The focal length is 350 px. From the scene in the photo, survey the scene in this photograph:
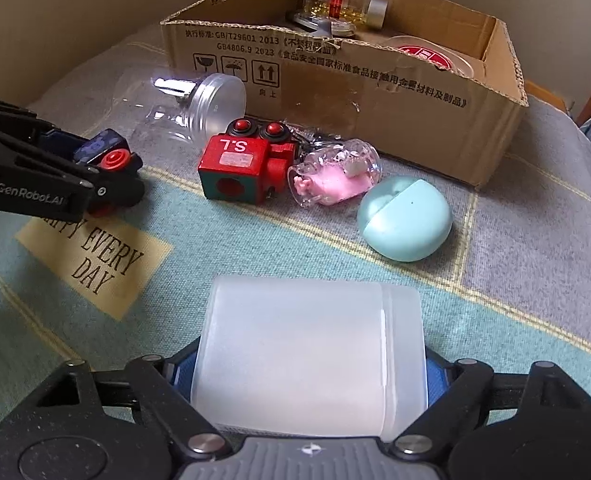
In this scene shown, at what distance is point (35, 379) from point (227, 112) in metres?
0.20

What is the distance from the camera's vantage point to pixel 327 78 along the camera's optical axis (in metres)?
0.20

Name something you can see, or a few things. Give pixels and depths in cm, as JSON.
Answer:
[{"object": "mint oval case", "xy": [402, 218], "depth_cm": 17.8}, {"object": "frosted white plastic container", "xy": [309, 355], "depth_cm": 10.2}]

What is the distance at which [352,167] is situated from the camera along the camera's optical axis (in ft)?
0.64

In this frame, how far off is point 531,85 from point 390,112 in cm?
31.0

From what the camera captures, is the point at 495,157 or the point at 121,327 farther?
the point at 495,157

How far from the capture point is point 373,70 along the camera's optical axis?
18.4 cm

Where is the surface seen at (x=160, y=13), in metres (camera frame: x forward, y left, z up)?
(0.466, 0.226, 0.378)

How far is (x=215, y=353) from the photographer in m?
0.10

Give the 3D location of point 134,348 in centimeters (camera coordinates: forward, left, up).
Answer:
(15.4, 7.9, -5.2)

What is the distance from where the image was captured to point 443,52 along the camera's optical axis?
0.34 meters

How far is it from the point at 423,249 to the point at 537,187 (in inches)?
5.85

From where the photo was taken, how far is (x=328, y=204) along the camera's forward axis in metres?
0.20

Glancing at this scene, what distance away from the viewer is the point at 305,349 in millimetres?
103

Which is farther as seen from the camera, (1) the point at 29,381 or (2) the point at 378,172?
(2) the point at 378,172

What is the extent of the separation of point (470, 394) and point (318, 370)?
47mm

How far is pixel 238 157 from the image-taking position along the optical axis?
19.1 centimetres
